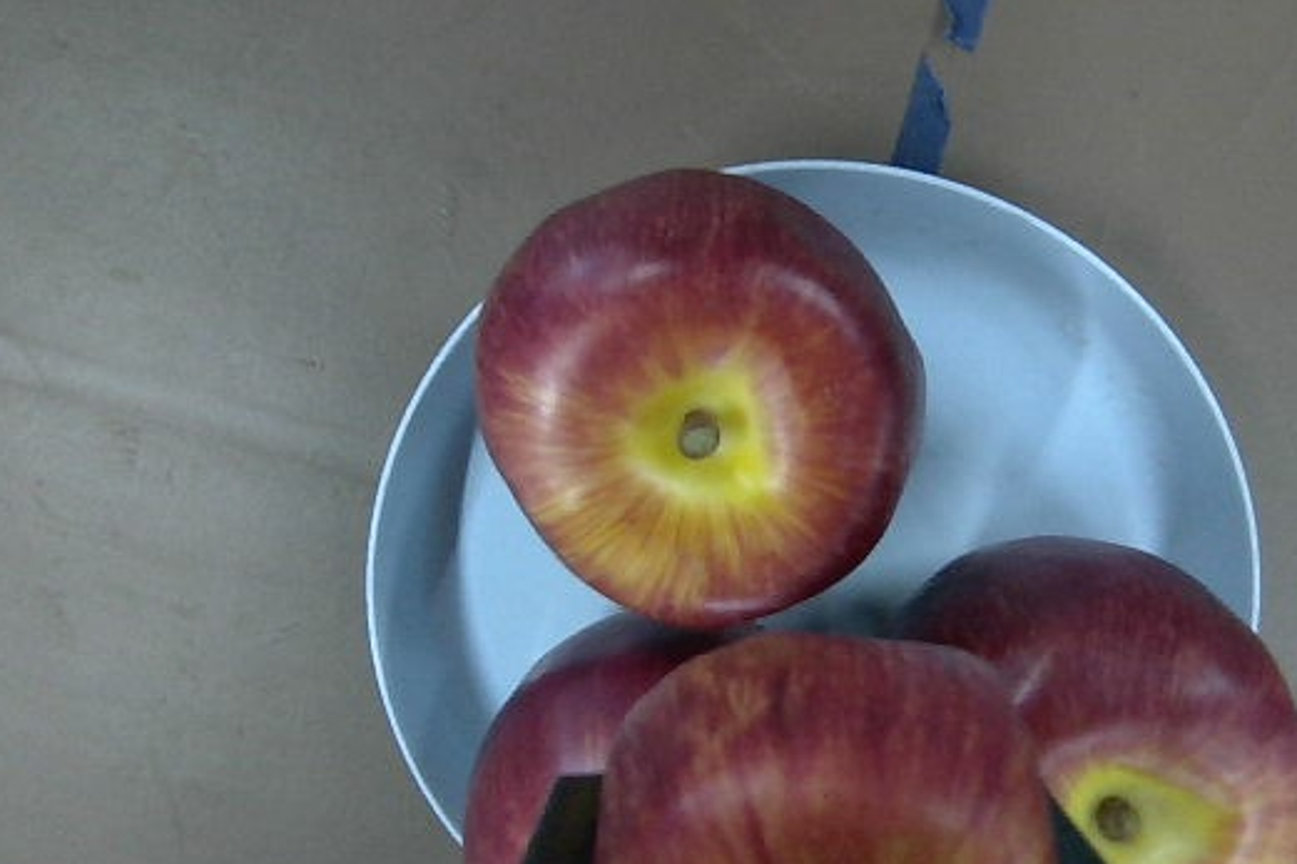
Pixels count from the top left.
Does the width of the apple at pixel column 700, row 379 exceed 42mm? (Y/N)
Y

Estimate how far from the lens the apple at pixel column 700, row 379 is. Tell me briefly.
Close to 179mm.

